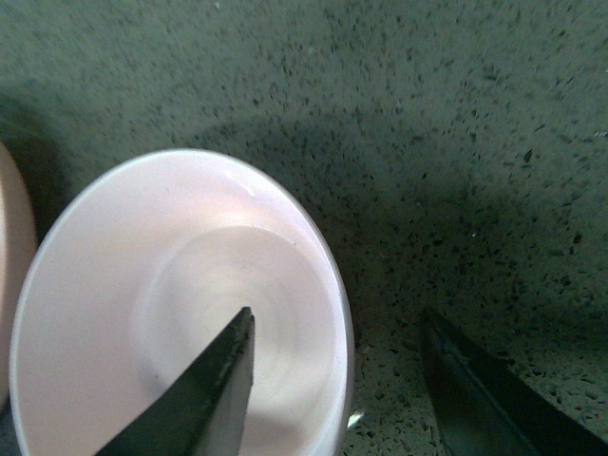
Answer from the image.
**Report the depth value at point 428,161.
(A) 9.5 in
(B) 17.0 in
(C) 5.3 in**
C

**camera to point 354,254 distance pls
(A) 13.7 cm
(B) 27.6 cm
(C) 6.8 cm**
A

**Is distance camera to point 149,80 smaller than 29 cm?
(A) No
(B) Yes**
B

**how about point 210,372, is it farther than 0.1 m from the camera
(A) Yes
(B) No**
B

